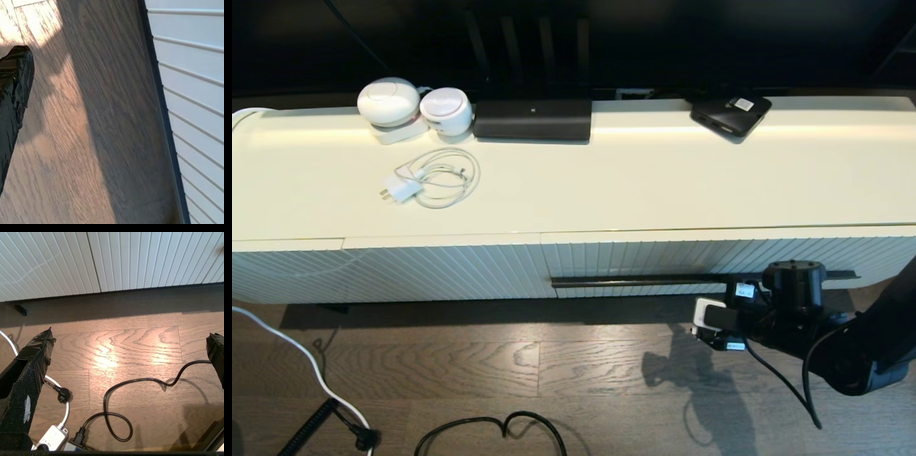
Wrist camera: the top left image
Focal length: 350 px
Pixel <105, 5> appears at a camera distance of 363 millimetres.
Pixel <144, 131> appears at a camera distance of 419 millimetres.
Pixel <198, 191> appears at a camera distance of 284 millimetres.
Pixel <204, 49> appears at a camera distance of 195 millimetres.
Pixel <135, 56> appears at a camera distance of 389 millimetres.
Pixel <62, 217> appears at a camera distance of 417 millimetres.
Pixel <130, 156> has a depth from the camera of 423 millimetres.
